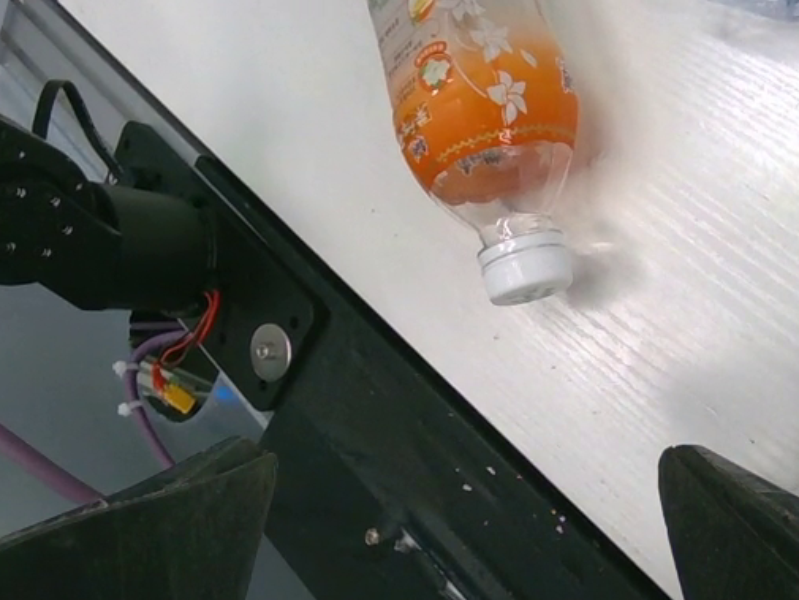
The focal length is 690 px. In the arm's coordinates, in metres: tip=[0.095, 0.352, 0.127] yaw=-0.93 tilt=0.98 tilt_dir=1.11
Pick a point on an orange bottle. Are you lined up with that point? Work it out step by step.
Orange bottle: pixel (472, 57)
Spot straight below the gripper: (648, 411)
Offset right in the picture ≈ -0.038 m
Offset up in the picture ≈ 0.113 m
Picture right, in the arm's axes = (cos(yaw), sin(yaw)) = (cos(-0.93), sin(-0.93)) = (0.598, -0.802)
Picture up, in the arm's axes = (-sin(yaw), cos(yaw)) = (0.802, 0.598)
Move = offset right · picture right + offset up · picture up = -0.038 · (0.598, -0.802) + 0.113 · (0.802, 0.598) = (0.068, 0.098) m
Target = tip + move = (0.095, 0.352) + (0.068, 0.098) = (0.163, 0.450) m
Length of the move = √(0.068² + 0.098²) = 0.119 m
Lined up (within 0.02 m)? 0.119 ≥ 0.02, so no
